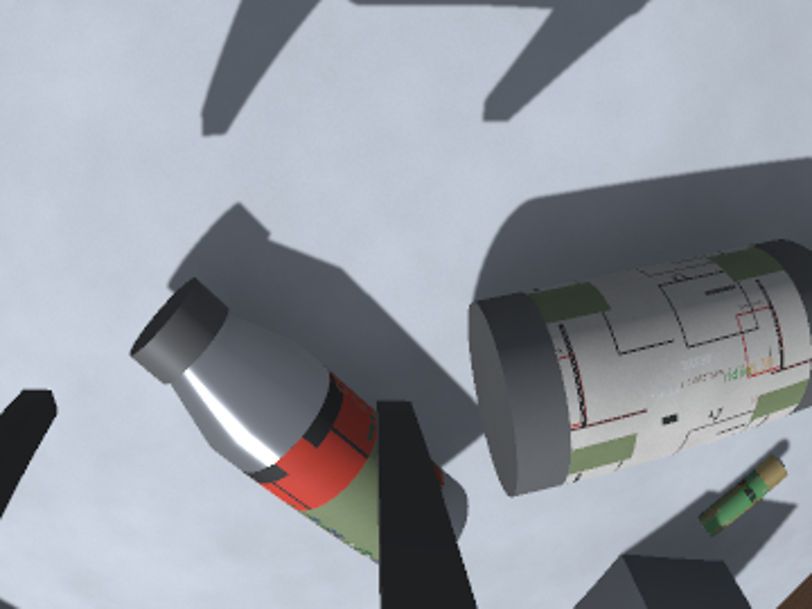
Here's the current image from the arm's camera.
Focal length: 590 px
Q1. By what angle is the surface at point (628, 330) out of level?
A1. 57 deg

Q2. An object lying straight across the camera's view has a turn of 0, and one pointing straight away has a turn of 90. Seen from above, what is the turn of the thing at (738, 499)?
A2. 43 deg

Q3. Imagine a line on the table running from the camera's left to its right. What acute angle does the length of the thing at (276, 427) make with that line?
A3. 50 deg

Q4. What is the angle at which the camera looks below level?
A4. 63 deg

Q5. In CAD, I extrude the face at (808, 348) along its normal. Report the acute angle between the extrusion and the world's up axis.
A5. 21 deg

